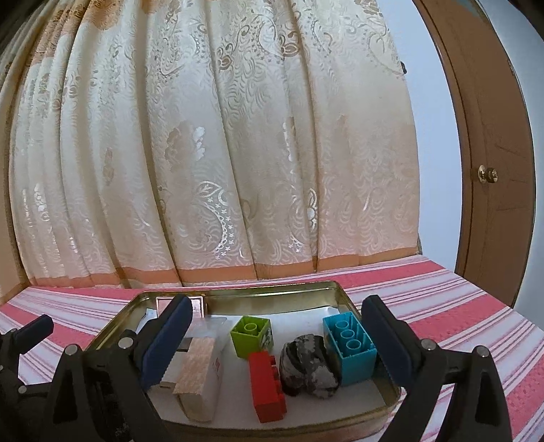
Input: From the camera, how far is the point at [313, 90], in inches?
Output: About 12.5 inches.
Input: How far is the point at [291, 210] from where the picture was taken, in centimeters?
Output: About 38.9 centimeters from the camera.
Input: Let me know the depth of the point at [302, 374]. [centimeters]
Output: The depth is 14.5 centimeters.
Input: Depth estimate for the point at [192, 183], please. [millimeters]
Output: It's about 366 millimeters away.
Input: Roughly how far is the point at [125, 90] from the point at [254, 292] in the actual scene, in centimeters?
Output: Around 43.6 centimeters, point to point.
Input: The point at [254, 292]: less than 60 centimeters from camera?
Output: Yes.
